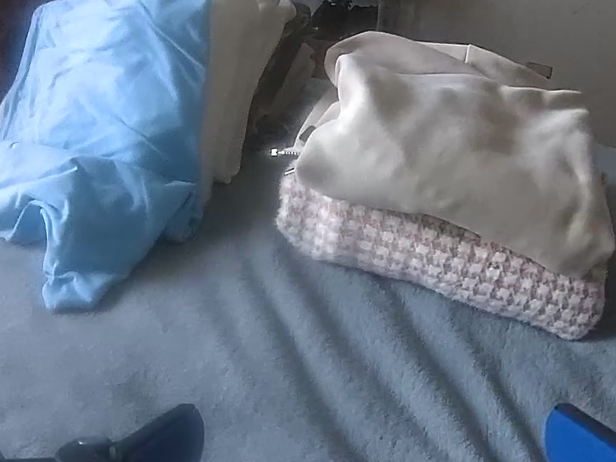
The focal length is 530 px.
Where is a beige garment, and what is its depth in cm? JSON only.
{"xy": [458, 134], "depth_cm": 35.5}
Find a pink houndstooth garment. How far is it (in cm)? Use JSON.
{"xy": [431, 253], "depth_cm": 39.8}
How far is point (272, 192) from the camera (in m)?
0.51
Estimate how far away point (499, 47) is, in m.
1.40
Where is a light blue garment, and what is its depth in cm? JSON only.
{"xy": [87, 163], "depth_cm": 40.6}
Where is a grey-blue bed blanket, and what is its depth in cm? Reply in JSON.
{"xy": [375, 416], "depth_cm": 34.4}
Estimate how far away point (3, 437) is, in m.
0.28
